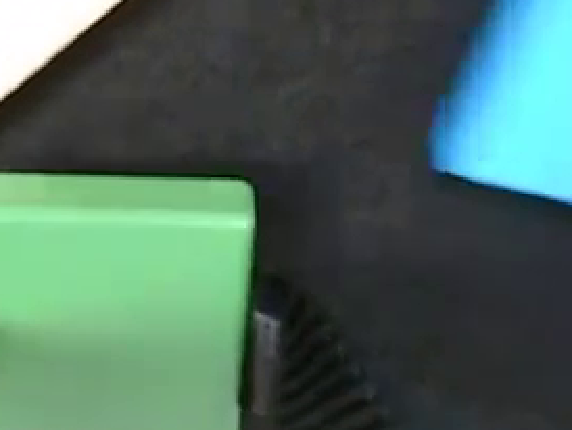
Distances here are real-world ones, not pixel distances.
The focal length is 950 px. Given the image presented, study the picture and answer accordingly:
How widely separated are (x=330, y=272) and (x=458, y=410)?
0.035 metres

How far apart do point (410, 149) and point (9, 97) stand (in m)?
0.056

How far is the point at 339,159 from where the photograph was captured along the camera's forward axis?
0.136 m

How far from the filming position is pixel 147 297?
4.72 inches

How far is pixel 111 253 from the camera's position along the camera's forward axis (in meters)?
0.116

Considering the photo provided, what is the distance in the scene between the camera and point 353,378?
0.111m

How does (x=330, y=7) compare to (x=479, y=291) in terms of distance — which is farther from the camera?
(x=479, y=291)

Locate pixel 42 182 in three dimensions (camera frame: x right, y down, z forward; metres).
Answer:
(-0.031, -0.004, 0.117)

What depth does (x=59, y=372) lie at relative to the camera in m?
0.126

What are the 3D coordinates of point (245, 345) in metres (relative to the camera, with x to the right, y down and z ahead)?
(-0.005, 0.017, 0.126)

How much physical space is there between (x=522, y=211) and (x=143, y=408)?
0.202 ft

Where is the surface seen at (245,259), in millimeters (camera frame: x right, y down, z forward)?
(-5, 6, 118)

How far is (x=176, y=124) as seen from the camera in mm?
130

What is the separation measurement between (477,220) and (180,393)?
50mm

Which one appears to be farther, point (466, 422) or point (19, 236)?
point (466, 422)

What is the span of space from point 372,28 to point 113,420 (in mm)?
64

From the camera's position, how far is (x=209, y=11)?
4.83 inches

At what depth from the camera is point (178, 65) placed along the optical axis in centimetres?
12.6

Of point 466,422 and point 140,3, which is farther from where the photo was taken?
point 466,422

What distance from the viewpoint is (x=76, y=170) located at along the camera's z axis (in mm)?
132

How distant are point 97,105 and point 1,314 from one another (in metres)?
0.031
